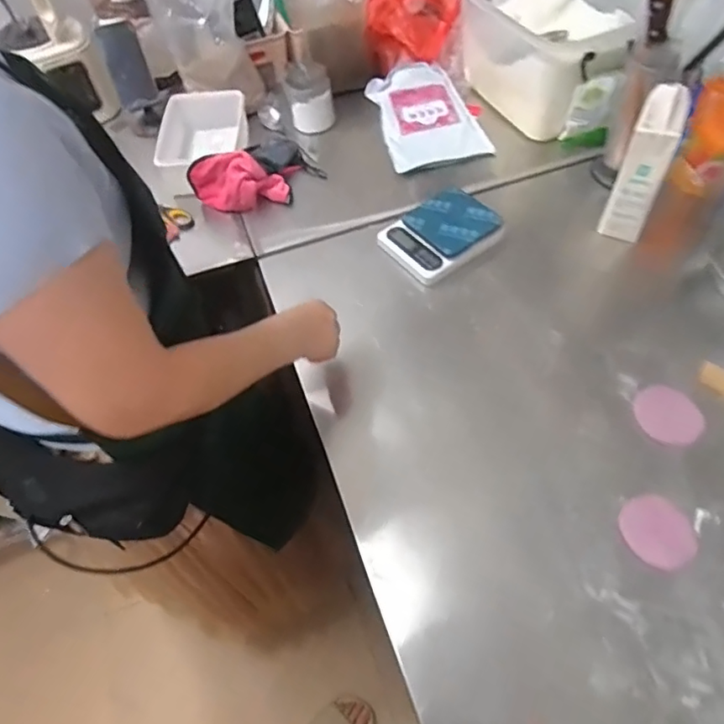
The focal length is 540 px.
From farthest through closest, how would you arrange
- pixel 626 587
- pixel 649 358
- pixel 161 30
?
1. pixel 161 30
2. pixel 649 358
3. pixel 626 587

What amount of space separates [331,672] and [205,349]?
99.5 cm

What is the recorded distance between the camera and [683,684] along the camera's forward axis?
545 millimetres

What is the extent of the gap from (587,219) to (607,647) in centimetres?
74.7

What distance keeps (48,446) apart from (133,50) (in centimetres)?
91.4

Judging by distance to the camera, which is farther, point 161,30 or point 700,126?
point 161,30

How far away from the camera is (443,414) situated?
77.2 centimetres

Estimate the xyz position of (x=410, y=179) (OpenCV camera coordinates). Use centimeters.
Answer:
(9.2, -35.0, 104.2)

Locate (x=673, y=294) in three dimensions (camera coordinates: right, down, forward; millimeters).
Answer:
(539, -117, 944)

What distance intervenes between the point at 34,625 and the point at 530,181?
1566 mm

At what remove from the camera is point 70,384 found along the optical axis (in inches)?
17.47

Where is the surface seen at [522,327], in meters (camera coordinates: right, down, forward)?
(0.236, -0.051, 0.803)

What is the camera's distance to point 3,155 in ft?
1.145

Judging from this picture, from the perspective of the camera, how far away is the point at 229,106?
106.0cm

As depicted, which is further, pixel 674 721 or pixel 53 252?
pixel 674 721

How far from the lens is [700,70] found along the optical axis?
80.6 centimetres

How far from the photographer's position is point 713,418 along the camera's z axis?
2.420 ft

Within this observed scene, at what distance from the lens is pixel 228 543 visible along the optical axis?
0.875 meters

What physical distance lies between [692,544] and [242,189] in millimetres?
829

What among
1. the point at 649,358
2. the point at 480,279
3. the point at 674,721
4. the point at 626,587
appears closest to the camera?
the point at 674,721

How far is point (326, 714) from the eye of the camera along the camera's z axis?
1220mm

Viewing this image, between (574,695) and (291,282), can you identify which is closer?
(574,695)

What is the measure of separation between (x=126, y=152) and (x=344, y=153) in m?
0.468
